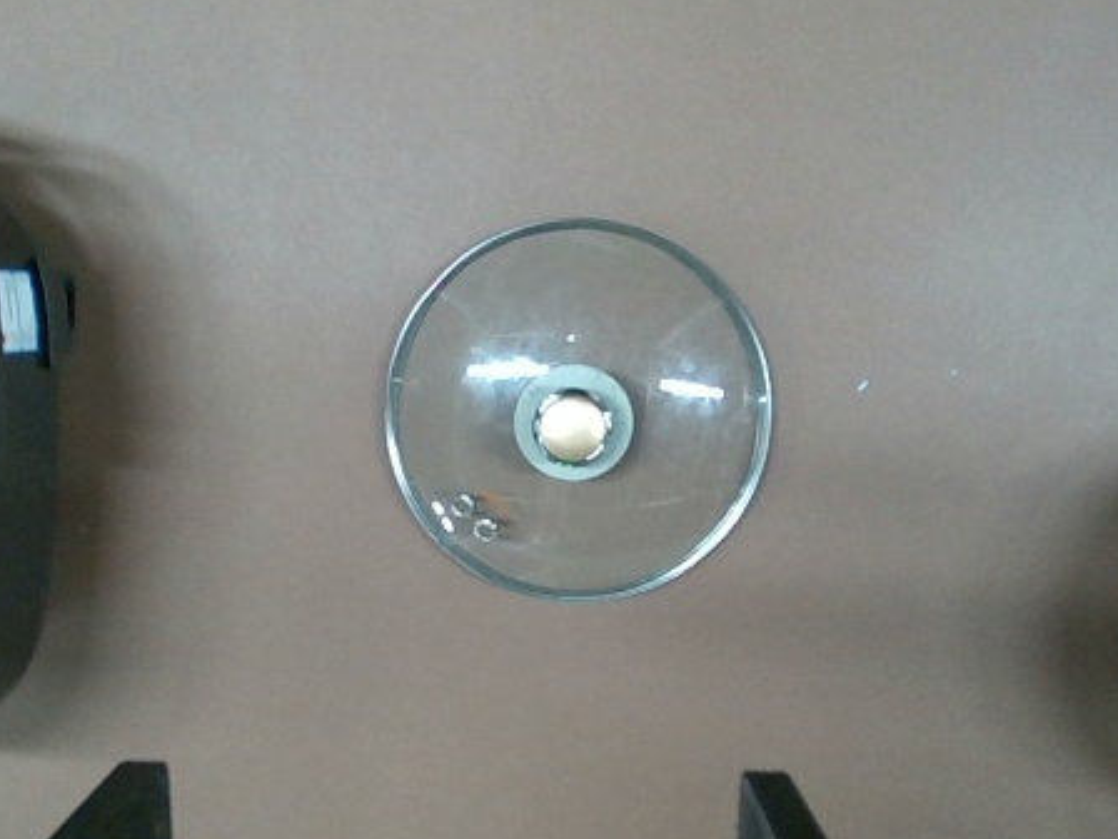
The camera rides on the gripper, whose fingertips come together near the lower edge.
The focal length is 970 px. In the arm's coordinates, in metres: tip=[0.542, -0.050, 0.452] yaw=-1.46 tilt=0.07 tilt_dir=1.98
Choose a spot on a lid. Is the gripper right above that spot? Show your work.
Lid: at (585, 403)
Where the gripper would land: (552, 476)
Offset right in the picture ≈ 0.021 m
Offset up in the picture ≈ 0.049 m
Picture right, in the arm's axes = (cos(yaw), sin(yaw)) = (cos(-1.46), sin(-1.46)) = (0.111, -0.994)
Picture up, in the arm's axes = (-sin(yaw), cos(yaw)) = (0.994, 0.111)
Move = offset right × picture right + offset up × picture up = 0.021 × (0.111, -0.994) + 0.049 × (0.994, 0.111) = (0.051, -0.015) m
Goal = tip + move = (0.542, -0.050) + (0.051, -0.015) = (0.593, -0.065) m
Distance to move = √(0.051² + (-0.015)²) = 0.053 m
Lined up (within 0.02 m)? 0.053 ≥ 0.02, so no
